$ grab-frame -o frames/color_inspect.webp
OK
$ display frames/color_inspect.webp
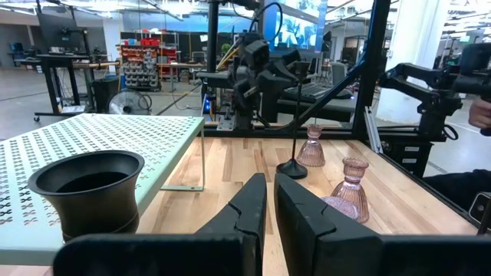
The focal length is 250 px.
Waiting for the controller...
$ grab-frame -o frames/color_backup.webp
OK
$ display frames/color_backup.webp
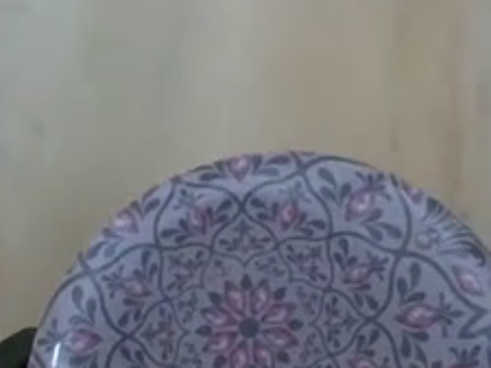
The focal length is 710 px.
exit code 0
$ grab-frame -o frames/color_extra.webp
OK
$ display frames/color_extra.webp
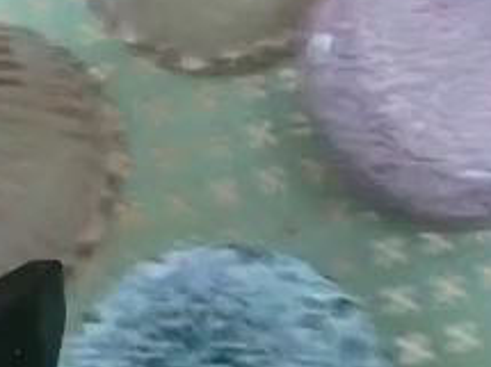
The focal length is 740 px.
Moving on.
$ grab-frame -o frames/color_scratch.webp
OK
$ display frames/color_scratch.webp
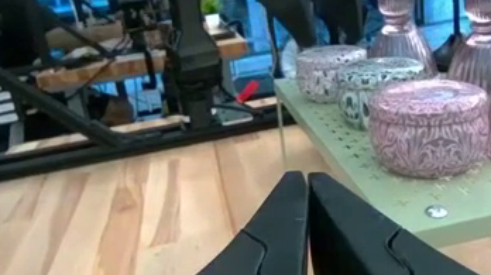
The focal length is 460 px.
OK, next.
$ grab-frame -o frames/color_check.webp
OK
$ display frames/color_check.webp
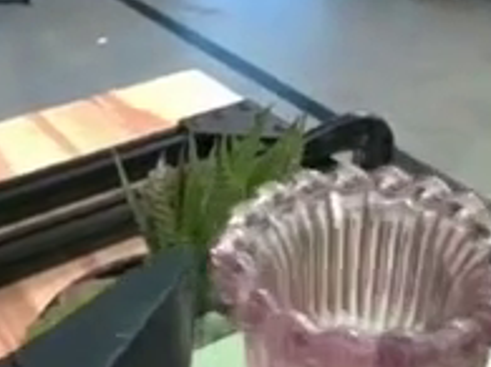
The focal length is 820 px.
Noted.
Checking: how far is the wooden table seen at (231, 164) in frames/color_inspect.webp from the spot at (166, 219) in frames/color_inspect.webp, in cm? 21.4
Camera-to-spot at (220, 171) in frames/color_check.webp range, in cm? 32.8
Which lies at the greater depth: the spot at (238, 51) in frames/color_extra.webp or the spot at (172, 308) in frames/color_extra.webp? spot at (238, 51) in frames/color_extra.webp
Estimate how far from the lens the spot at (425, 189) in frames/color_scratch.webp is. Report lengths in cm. 22.7
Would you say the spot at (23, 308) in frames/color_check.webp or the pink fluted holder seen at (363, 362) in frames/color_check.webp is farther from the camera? spot at (23, 308) in frames/color_check.webp
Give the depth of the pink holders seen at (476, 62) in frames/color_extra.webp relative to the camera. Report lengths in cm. 13.5
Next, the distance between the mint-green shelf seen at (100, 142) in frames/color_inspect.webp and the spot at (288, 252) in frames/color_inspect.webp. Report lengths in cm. 30.0
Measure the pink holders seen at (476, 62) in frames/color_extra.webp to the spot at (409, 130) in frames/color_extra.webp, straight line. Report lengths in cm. 1.8
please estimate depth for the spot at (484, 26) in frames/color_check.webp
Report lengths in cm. 300.8
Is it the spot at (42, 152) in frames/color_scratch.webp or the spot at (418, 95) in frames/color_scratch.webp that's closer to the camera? spot at (418, 95) in frames/color_scratch.webp
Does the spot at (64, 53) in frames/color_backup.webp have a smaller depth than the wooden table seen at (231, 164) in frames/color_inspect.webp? yes
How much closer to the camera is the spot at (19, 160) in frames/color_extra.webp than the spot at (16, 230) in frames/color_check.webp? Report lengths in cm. 31.7
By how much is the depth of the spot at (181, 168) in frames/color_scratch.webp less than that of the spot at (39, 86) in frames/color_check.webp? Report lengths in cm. 193.2
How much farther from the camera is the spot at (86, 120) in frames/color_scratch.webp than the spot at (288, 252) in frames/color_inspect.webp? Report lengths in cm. 64.1
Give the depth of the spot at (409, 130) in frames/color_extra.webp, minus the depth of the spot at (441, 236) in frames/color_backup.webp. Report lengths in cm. 4.9
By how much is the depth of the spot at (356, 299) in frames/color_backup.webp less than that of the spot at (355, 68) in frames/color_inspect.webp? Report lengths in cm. 63.6
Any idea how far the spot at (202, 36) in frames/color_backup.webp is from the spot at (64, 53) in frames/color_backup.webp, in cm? 2.9
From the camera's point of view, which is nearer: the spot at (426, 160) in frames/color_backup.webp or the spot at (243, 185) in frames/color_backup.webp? spot at (243, 185) in frames/color_backup.webp
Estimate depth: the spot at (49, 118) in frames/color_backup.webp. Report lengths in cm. 14.6
